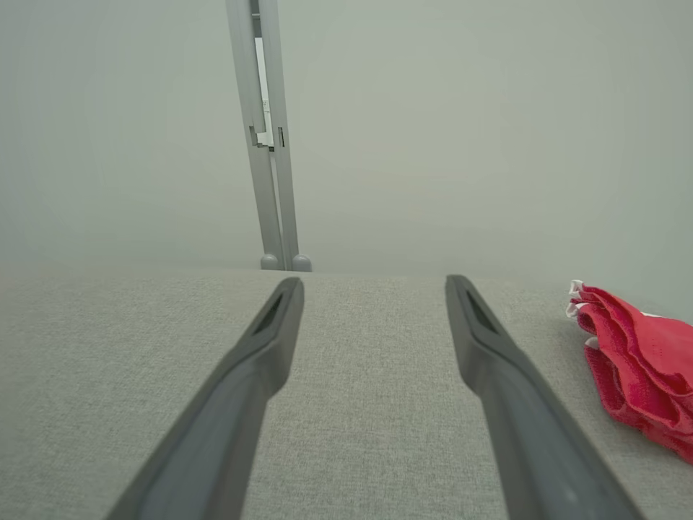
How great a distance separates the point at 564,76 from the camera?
0.553m

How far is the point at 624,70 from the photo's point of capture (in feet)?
1.764

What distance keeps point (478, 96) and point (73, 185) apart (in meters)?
0.826

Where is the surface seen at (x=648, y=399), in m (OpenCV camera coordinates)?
(0.196, 0.090, 0.218)

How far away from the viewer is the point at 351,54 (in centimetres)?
57.9

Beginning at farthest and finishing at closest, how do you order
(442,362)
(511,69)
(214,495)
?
(511,69) → (442,362) → (214,495)

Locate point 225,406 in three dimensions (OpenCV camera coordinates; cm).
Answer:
(-2.3, 2.8, 6.7)

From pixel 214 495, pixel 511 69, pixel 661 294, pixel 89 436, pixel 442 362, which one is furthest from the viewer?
pixel 661 294

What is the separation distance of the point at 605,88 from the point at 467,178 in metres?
0.258

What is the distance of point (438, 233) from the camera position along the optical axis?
0.703 m

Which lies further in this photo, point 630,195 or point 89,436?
point 630,195

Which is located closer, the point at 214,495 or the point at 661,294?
the point at 214,495

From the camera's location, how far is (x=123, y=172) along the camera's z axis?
2.395 feet

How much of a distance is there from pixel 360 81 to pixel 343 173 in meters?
0.160

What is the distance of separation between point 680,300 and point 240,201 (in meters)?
0.943

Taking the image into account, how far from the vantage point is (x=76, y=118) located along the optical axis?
2.265ft

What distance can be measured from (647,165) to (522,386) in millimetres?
753

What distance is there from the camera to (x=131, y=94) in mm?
657

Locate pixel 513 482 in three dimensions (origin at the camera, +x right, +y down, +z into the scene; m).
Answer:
(0.030, 0.040, 0.062)

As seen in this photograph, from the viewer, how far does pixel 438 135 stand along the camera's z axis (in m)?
0.619

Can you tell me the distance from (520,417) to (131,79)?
0.799 m

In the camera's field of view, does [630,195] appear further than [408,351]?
Yes

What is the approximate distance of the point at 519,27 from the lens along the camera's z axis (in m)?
0.531
